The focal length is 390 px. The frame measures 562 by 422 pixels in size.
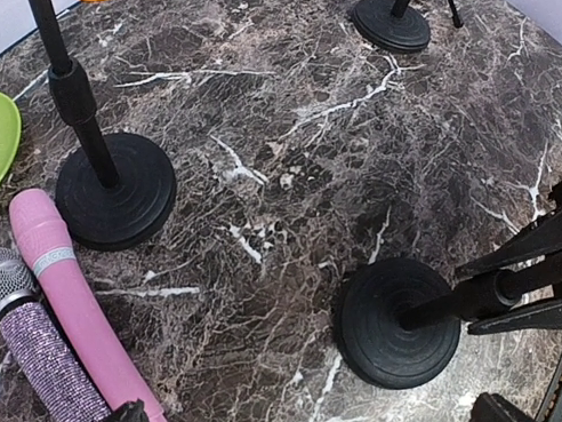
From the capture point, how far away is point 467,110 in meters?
0.427

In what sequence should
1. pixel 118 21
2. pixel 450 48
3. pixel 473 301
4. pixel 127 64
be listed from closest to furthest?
1. pixel 473 301
2. pixel 127 64
3. pixel 118 21
4. pixel 450 48

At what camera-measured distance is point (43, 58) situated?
14.84 inches

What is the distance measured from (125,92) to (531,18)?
77.7 centimetres

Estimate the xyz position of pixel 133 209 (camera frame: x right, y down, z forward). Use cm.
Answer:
(-11.9, -0.1, 30.0)

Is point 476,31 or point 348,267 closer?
point 348,267

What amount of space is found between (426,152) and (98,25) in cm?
40.9

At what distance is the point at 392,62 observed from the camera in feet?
1.442

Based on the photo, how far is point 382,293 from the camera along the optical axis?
297 millimetres

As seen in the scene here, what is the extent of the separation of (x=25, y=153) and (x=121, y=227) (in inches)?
5.67

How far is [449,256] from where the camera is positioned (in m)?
0.340

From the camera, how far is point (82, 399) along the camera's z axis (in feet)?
0.722

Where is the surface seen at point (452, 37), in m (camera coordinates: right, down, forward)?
(0.243, -0.251, 0.489)

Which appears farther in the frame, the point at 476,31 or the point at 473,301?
the point at 476,31

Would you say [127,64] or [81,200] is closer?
[81,200]

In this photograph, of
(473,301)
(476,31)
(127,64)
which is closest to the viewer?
(473,301)

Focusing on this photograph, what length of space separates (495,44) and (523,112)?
139 mm

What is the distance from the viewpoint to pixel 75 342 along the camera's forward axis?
9.44 inches

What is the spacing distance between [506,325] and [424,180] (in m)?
0.227

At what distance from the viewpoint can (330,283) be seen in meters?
0.315

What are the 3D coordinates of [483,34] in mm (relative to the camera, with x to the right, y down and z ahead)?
(310, -275, 509)

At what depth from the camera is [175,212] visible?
323 mm

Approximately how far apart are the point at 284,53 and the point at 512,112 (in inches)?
11.91
